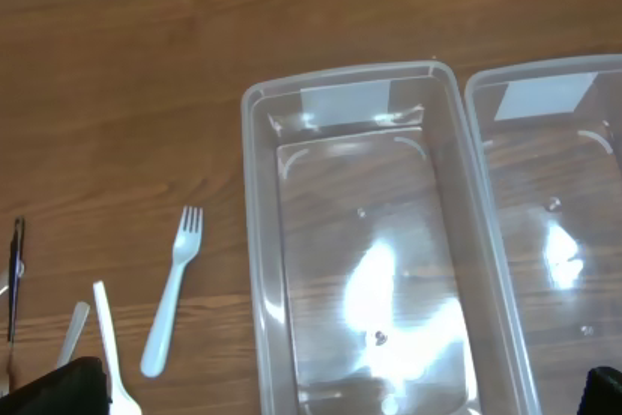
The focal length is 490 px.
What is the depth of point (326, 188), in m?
0.493
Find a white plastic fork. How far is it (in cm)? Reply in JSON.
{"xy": [187, 244], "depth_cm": 47.5}
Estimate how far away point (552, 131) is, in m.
0.504
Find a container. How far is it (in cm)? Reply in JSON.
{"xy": [501, 248], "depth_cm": 36.9}
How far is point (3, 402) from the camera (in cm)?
7.3
